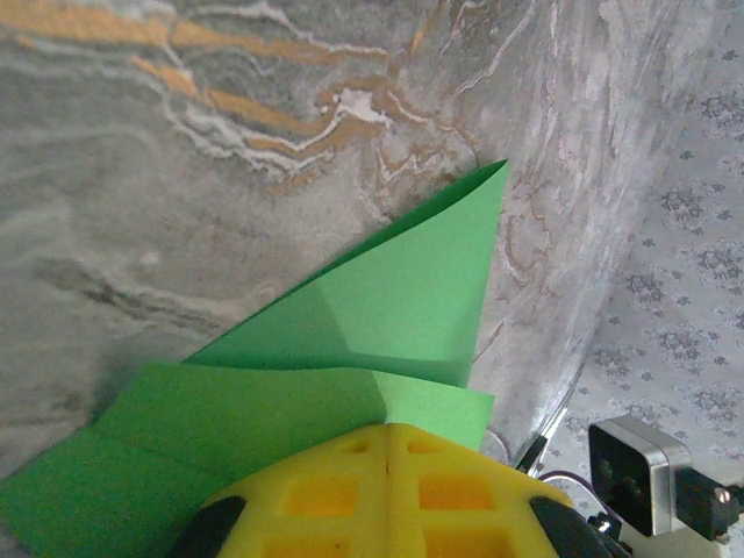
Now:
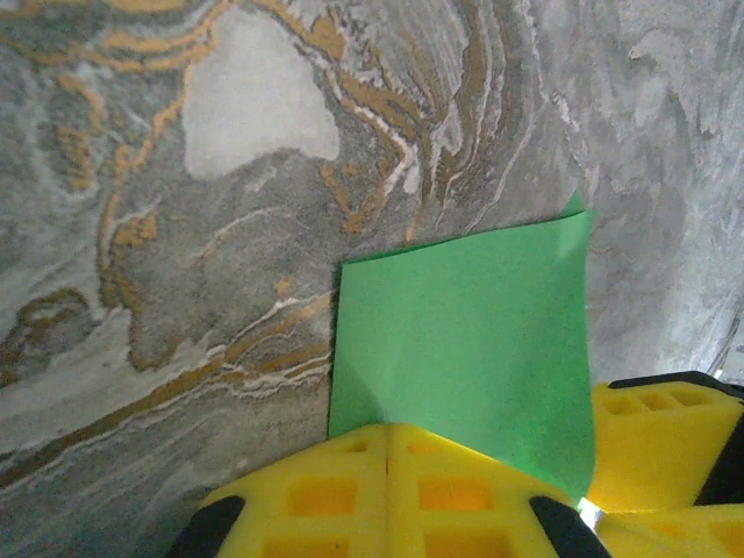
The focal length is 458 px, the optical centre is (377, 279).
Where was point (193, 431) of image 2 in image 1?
[86, 143]
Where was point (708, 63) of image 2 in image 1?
[629, 77]
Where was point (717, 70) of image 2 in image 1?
[631, 91]
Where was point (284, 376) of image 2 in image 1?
[242, 138]
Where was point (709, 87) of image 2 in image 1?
[624, 104]
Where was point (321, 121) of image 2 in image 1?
out of view
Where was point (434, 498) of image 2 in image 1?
moved
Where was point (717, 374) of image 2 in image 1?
[562, 414]
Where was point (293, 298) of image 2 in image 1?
[284, 13]
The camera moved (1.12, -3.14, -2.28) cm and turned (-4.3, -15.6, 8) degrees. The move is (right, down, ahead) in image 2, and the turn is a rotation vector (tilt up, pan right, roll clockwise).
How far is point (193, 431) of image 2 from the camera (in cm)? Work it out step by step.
In image 1: (86, 143)
Lens distortion: small
With the camera's turn undone = (86, 143) rotated by (4.3, 15.6, -8) degrees = (218, 154)
Parallax in y = 154 - 431 = -277 px
Pixels from centre = 154 - 279 = -125 px
Depth = (focal length * move down - pixels from centre * move ahead) / parallax = (458 * (-3.14) - (-125) * (-2.28)) / (-277) = (-1438.12 - 285) / (-277) = -1723.12 / (-277) = 6.2 cm
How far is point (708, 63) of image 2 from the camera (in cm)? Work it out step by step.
In image 1: (629, 77)
Lens distortion: small
With the camera's turn undone = (629, 77) rotated by (4.3, 15.6, -8) degrees = (798, -70)
Parallax in y = -70 - 63 = -133 px
Pixels from centre = -70 - 279 = -349 px
Depth = (focal length * move down - pixels from centre * move ahead) / parallax = (458 * (-3.14) - (-349) * (-2.28)) / (-133) = (-1438.12 - 795.72) / (-133) = -2233.84 / (-133) = 16.8 cm
